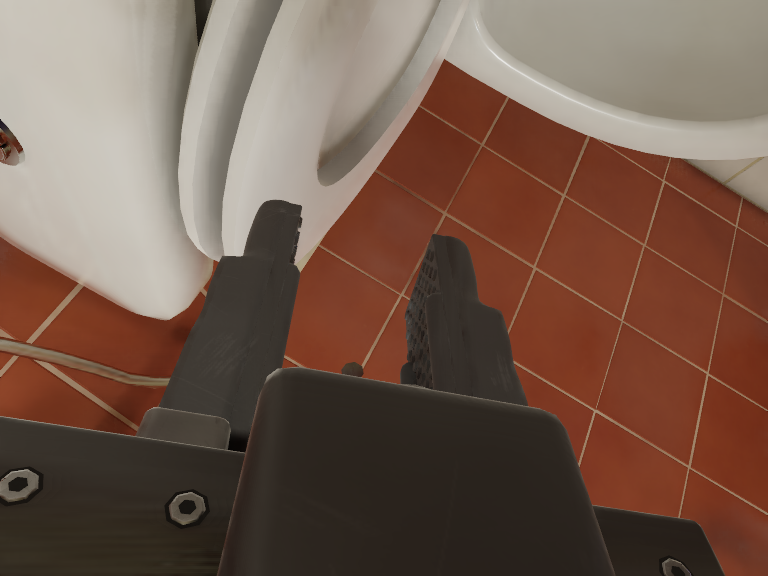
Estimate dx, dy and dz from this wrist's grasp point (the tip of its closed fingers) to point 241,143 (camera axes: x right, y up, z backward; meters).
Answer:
(-0.048, 0.049, -0.064)

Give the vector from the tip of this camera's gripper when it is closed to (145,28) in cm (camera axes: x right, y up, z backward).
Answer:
(-7.3, 8.1, -3.7)

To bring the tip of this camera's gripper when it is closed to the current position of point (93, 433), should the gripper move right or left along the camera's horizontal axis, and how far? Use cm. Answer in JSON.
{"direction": "left", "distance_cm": 2.8}

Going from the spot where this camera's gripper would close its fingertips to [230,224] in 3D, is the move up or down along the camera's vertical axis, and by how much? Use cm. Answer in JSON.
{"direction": "up", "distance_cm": 2.1}

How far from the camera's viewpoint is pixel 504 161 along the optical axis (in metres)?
0.90

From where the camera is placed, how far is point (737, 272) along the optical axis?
95.2cm

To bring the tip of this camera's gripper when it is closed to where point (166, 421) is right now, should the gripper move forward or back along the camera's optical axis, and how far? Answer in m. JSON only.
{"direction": "back", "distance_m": 0.075}

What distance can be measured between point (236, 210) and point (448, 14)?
0.32m

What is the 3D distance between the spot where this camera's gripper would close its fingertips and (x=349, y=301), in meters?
0.57

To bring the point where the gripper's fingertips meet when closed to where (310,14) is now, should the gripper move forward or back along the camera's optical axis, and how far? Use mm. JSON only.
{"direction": "forward", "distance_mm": 40}

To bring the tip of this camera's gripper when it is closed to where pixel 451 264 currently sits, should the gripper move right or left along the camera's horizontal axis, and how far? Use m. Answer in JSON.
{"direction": "right", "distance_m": 0.024}

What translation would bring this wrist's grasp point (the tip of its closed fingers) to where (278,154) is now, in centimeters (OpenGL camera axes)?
(-3.7, 4.9, -8.4)

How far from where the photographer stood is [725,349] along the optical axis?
2.885 ft

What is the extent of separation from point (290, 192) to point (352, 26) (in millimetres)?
86

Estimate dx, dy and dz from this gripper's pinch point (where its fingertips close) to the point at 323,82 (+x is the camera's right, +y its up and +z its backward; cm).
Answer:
(-1.8, 8.1, -8.8)

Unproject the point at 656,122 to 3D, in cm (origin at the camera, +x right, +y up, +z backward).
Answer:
(26.1, 15.9, -55.2)

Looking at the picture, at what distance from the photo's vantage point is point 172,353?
0.61 metres

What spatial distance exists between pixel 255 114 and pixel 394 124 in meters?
0.29

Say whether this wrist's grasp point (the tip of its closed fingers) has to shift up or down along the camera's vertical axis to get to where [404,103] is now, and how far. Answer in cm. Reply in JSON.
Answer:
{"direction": "up", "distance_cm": 14.7}

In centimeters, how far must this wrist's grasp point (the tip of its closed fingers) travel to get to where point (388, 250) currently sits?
62.1
